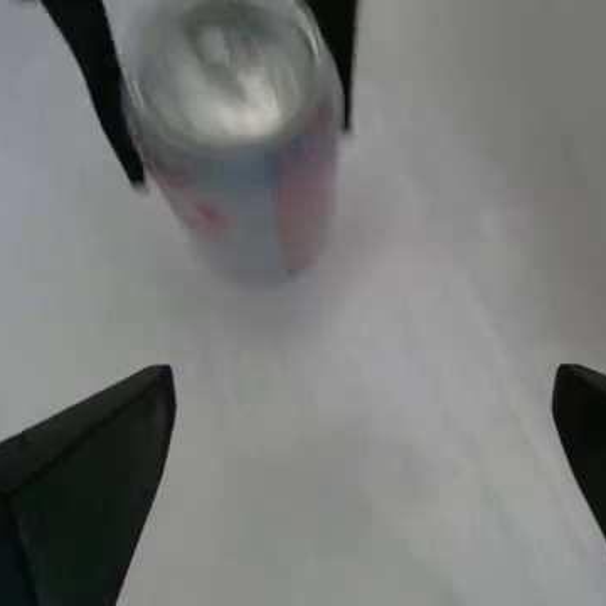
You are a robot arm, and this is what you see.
TCP approach distance the canned beverage located at x=234, y=93 - 68 mm
Up or down in image to aim the fingers at the canned beverage located at x=234, y=93 - Up
end effector lateral offset to the canned beverage located at x=234, y=93 - 33 mm left
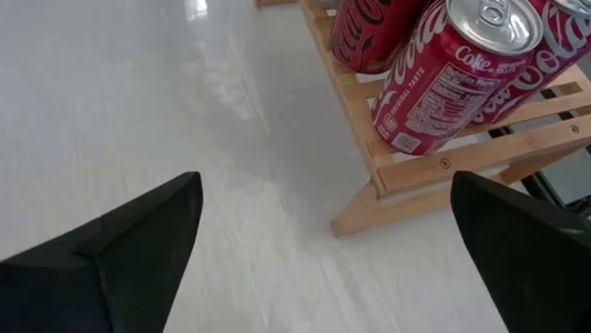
TCP approach distance the canned beverage located at x=476, y=38 - 96 mm
Up or down in image to aim the fingers at the canned beverage located at x=476, y=38 - Up
end effector lateral offset to the canned beverage located at x=476, y=38 - 83 mm right
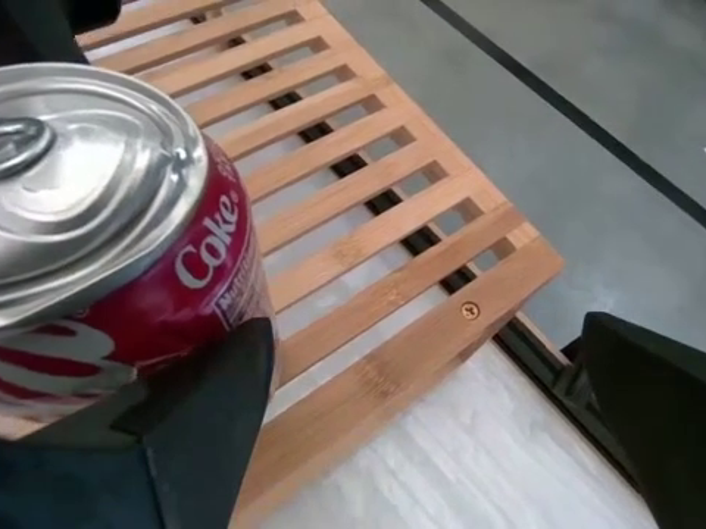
Up or down in image to aim the fingers at the canned beverage located at x=88, y=271 - Up
end effector lateral offset to the canned beverage located at x=88, y=271 - 58 mm left
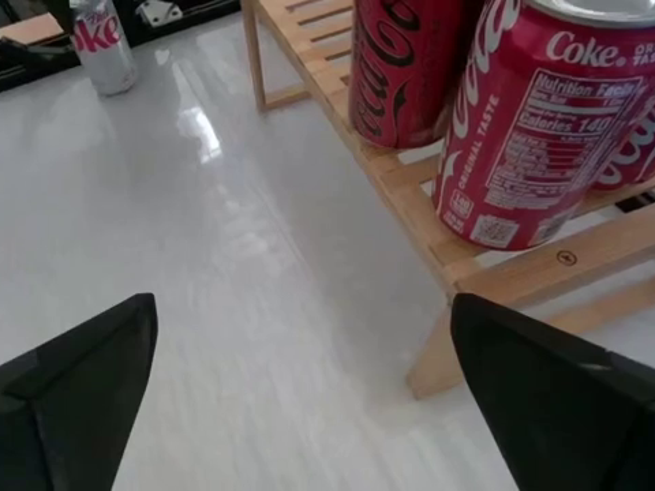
Up or down in image to aim the fingers at the red cola can located at x=573, y=60 - Up
end effector lateral offset to the red cola can located at x=573, y=60 - 84 mm right
